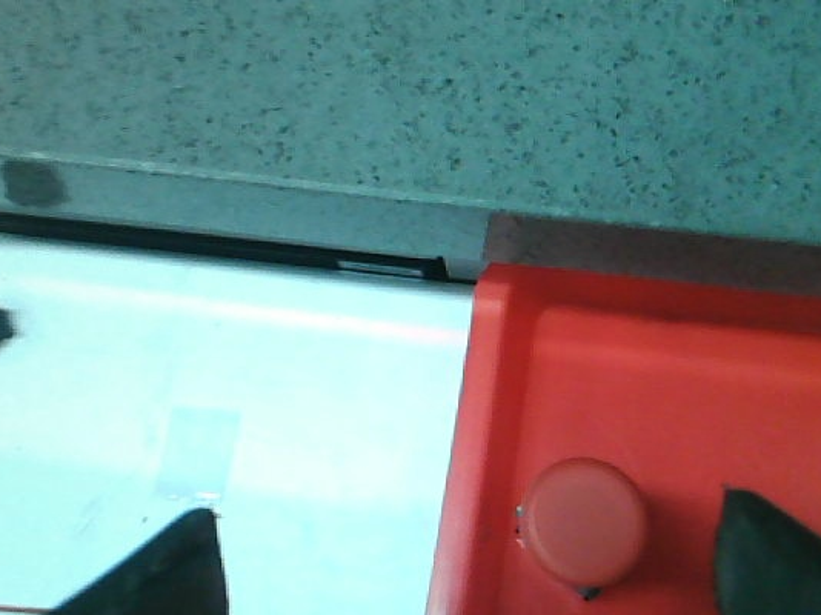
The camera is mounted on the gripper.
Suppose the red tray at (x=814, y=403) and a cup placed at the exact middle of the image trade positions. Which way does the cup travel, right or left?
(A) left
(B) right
(B)
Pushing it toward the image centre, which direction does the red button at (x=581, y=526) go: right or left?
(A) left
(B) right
(A)
